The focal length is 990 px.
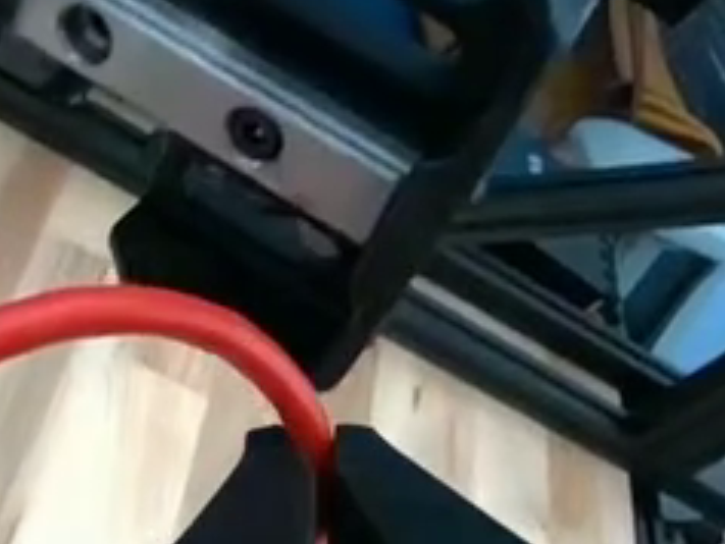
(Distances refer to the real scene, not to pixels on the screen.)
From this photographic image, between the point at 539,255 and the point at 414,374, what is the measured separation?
0.12 m

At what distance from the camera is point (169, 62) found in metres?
0.10

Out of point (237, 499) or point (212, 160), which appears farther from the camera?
point (212, 160)

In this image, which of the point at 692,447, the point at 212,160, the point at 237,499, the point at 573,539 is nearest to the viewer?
the point at 237,499

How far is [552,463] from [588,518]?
30 mm

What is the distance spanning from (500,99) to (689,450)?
0.45 meters

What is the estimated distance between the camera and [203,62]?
102mm

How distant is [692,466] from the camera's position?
51.5 centimetres

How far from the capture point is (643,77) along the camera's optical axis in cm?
111.6

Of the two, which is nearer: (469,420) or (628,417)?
(469,420)

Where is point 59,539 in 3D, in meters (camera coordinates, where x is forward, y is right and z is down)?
(0.314, -0.100, 0.089)

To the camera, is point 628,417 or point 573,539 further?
point 628,417

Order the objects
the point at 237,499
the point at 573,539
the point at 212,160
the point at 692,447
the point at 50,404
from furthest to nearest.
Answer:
the point at 692,447, the point at 573,539, the point at 50,404, the point at 212,160, the point at 237,499

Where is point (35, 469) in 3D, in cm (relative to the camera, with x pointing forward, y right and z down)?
(32.4, -11.2, 6.7)

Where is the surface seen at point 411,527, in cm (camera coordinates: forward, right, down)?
(7.8, 0.3, 2.0)

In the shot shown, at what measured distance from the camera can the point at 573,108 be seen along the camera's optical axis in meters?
1.14

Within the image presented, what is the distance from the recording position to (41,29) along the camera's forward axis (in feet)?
0.34

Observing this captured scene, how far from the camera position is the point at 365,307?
118 mm

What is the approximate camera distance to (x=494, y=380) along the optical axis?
0.49 metres

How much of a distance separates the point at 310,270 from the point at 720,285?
816mm

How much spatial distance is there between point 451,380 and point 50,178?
0.694ft

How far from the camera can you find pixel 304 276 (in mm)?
120

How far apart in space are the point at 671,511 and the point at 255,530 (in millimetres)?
500
